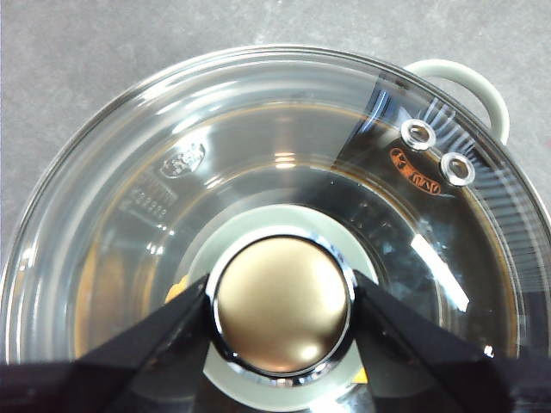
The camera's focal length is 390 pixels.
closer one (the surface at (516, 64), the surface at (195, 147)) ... the surface at (195, 147)
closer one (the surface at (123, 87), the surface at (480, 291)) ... the surface at (480, 291)
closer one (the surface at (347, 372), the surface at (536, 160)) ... the surface at (347, 372)
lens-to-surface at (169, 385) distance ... 10.1 cm
